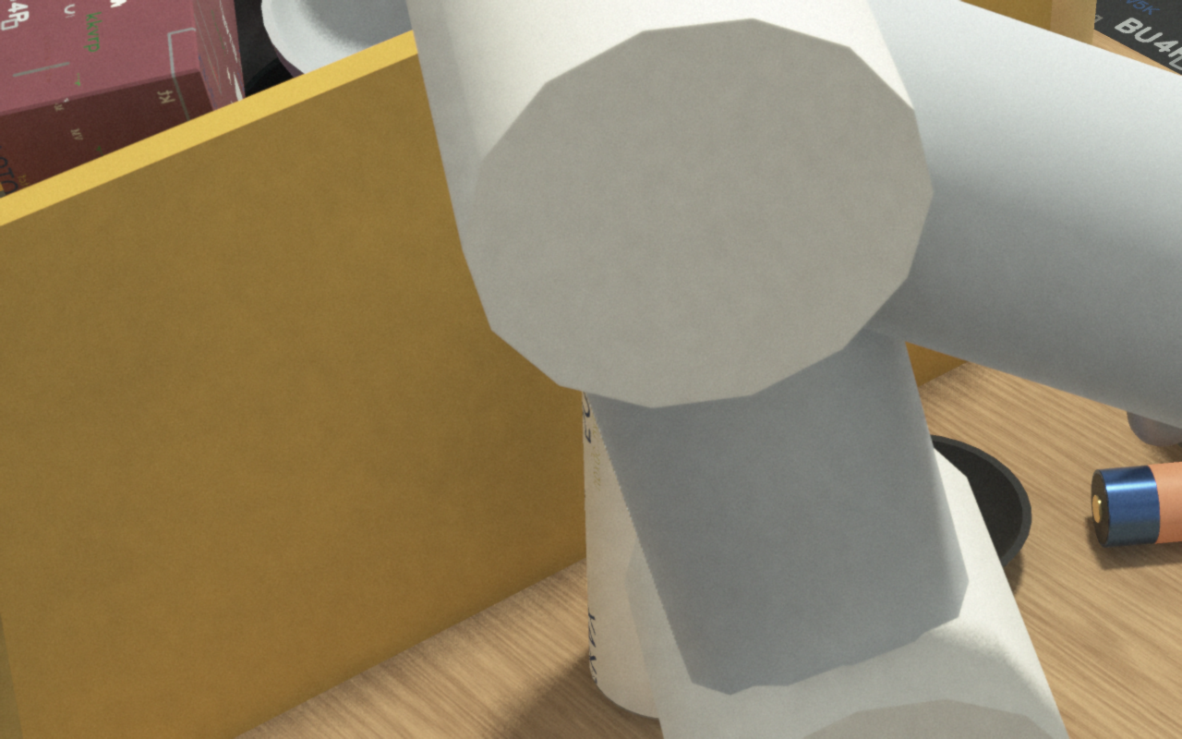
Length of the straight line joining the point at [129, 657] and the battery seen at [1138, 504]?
0.330m or so.
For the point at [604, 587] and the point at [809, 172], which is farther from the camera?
I think the point at [604, 587].
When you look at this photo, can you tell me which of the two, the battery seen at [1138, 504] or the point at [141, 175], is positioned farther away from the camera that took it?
The battery seen at [1138, 504] is further.
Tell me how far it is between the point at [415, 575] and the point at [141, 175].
Around 0.203m.
